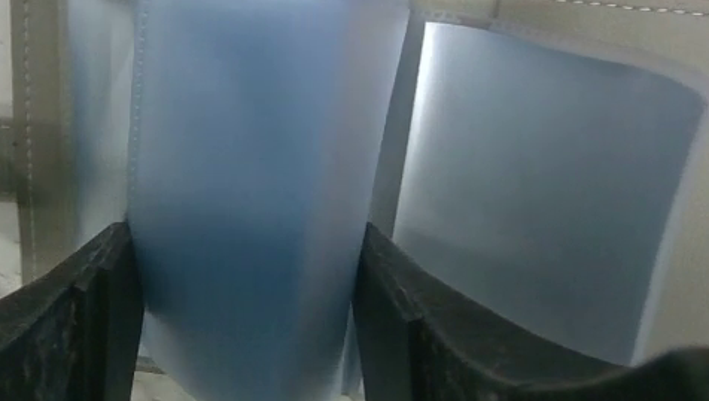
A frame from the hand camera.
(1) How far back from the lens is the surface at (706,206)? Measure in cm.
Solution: Estimated at 16.1 centimeters.
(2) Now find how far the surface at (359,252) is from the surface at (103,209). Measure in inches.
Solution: approx 2.5 inches
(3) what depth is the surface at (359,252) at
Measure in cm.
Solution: About 13.1 centimeters from the camera.
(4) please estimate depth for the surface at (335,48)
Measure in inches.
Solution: I'd estimate 4.4 inches.
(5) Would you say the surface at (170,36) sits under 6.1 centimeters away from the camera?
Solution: no
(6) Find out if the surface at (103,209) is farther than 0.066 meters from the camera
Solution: yes
